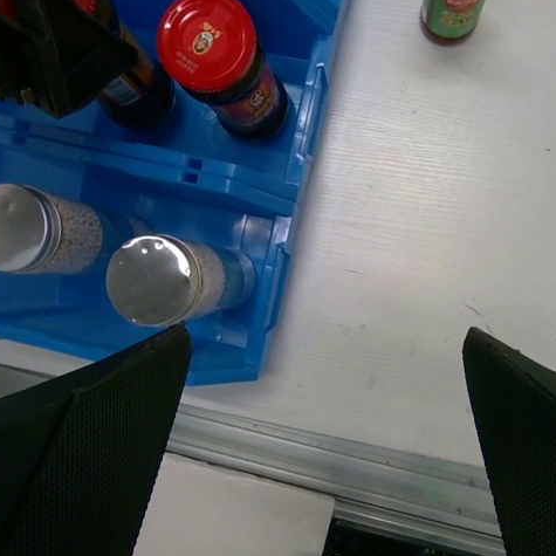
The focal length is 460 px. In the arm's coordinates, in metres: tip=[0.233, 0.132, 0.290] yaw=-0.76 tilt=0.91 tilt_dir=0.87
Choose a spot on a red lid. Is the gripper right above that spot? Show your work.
Red lid: pixel (207, 32)
Going straight down, the gripper lands at: (363, 308)
Gap right in the picture ≈ -0.096 m
Gap up in the picture ≈ 0.184 m
Picture right, in the arm's axes = (cos(yaw), sin(yaw)) = (cos(-0.76), sin(-0.76)) = (0.725, -0.689)
Picture up, in the arm's axes = (-sin(yaw), cos(yaw)) = (0.689, 0.725)
Move = gap right × picture right + gap up × picture up = -0.096 × (0.725, -0.689) + 0.184 × (0.689, 0.725) = (0.057, 0.200) m
Goal = tip + move = (0.233, 0.132) + (0.057, 0.200) = (0.290, 0.332) m
Length of the move = √(0.057² + 0.200²) = 0.208 m
Lined up (within 0.02 m)? 0.208 ≥ 0.02, so no
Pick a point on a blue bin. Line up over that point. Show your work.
Blue bin: pixel (212, 189)
Going straight down, the gripper lands at: (363, 308)
Gap right in the picture ≈ -0.102 m
Gap up in the picture ≈ 0.087 m
Picture right, in the arm's axes = (cos(yaw), sin(yaw)) = (cos(-0.76), sin(-0.76)) = (0.725, -0.689)
Picture up, in the arm's axes = (-sin(yaw), cos(yaw)) = (0.689, 0.725)
Move = gap right × picture right + gap up × picture up = -0.102 × (0.725, -0.689) + 0.087 × (0.689, 0.725) = (-0.014, 0.133) m
Goal = tip + move = (0.233, 0.132) + (-0.014, 0.133) = (0.219, 0.265) m
Length of the move = √((-0.014)² + 0.133²) = 0.134 m
Lined up before the move (within 0.02 m)? 0.134 ≥ 0.02, so no
